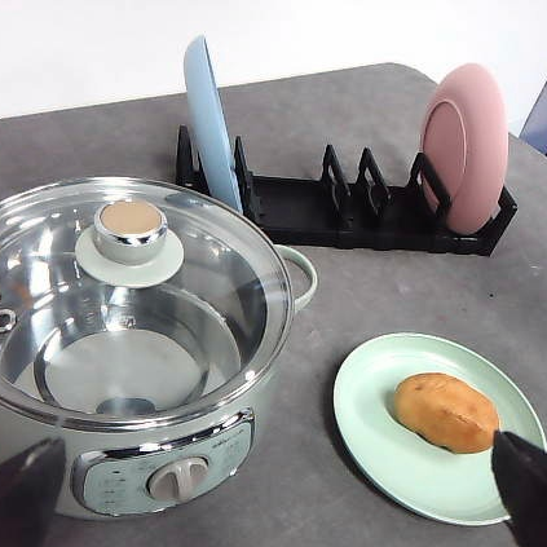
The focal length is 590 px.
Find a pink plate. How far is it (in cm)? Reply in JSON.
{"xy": [463, 142], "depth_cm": 66.1}
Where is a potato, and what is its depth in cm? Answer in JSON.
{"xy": [448, 410], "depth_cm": 51.2}
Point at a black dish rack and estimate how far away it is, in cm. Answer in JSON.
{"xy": [375, 212], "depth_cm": 73.4}
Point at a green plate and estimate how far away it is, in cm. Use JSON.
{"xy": [375, 427], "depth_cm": 54.4}
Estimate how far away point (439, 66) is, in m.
1.28
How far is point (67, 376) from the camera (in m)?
0.48
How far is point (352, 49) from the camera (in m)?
1.09
